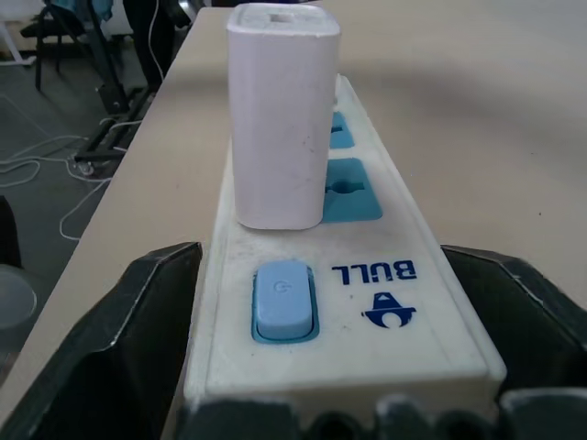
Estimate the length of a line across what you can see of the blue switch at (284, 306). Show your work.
Physical span ≈ 1.7 cm
Edges: (284, 260), (284, 343)
Apparent span = 343 − 260 = 83 px
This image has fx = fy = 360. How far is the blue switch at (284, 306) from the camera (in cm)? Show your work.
Depth = focal length × physical span ÷ apparent span = 360 × 1.7 ÷ 83 = 7.4 cm
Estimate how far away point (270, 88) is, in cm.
7.1
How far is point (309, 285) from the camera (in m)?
0.076
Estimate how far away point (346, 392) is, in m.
0.062
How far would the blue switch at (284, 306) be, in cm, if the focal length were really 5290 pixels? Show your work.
Depth = focal length × physical span ÷ apparent span = 5290 × 1.7 ÷ 83 = 108.3 cm
